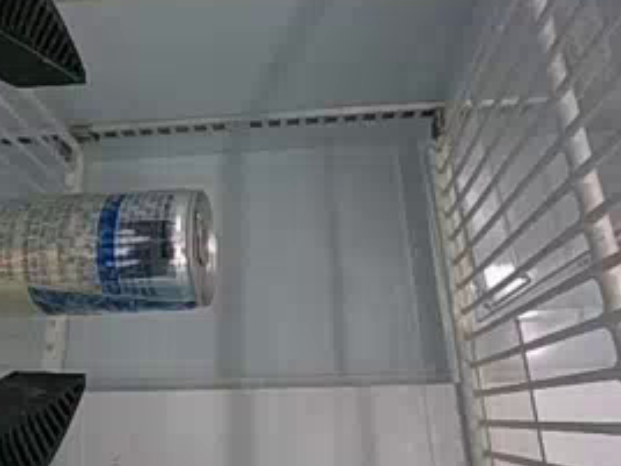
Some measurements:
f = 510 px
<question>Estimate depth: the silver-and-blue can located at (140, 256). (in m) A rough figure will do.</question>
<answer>About 0.19 m.</answer>
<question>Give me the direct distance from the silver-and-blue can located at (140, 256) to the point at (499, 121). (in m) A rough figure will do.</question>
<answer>About 0.19 m.</answer>
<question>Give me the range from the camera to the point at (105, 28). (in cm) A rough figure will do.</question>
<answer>About 28 cm.</answer>
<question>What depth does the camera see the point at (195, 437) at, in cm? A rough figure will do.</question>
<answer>About 32 cm.</answer>
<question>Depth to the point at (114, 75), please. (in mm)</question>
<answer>About 316 mm.</answer>
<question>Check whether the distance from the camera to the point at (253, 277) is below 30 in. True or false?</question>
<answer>True.</answer>
